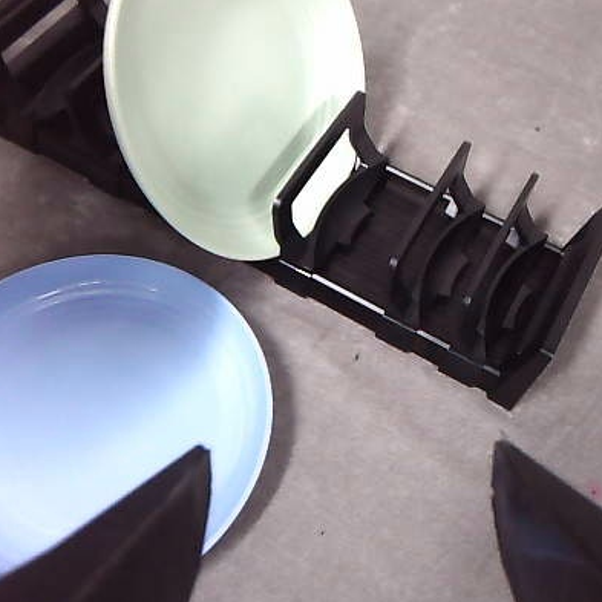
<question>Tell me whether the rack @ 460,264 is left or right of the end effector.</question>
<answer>right</answer>
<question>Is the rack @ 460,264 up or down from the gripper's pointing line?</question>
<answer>down</answer>
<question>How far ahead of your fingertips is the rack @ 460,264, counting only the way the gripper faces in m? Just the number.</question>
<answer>0.324</answer>
